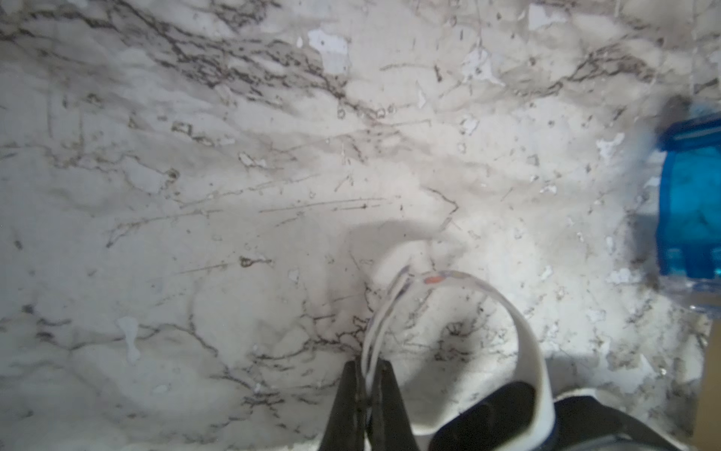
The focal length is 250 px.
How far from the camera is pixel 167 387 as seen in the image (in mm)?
93

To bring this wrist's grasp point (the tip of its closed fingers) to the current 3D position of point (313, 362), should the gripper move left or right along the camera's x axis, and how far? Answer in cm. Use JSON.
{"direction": "left", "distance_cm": 2.0}

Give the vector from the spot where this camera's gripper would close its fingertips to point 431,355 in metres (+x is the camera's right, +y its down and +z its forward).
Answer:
(0.028, -0.002, 0.009)

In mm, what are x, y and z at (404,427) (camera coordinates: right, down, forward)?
(10, 46, 63)

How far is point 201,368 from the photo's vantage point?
9.4cm

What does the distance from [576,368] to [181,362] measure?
0.163m

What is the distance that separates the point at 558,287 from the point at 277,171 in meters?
0.126

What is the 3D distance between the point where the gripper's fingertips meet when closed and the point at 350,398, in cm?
2.4

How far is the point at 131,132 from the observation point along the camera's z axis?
0.089 meters

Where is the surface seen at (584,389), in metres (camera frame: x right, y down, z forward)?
(0.099, 0.067, 0.113)

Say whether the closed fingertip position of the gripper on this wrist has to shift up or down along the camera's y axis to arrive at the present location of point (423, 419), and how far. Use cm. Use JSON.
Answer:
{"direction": "down", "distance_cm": 2.3}

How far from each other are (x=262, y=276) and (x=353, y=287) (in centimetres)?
3.5

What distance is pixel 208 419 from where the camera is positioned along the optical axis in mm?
95

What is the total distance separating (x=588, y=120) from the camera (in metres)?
0.108

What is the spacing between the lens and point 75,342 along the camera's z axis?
89mm

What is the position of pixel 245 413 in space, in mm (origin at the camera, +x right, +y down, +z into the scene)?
(-46, 66, 97)

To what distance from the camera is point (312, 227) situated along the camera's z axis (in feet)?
0.319

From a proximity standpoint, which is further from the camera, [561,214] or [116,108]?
[561,214]

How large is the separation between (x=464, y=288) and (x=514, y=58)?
0.297ft

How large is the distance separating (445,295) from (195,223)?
10.0 centimetres

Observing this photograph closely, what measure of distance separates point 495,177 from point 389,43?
0.065 meters

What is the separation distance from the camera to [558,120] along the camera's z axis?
107 millimetres

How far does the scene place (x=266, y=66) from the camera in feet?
0.306
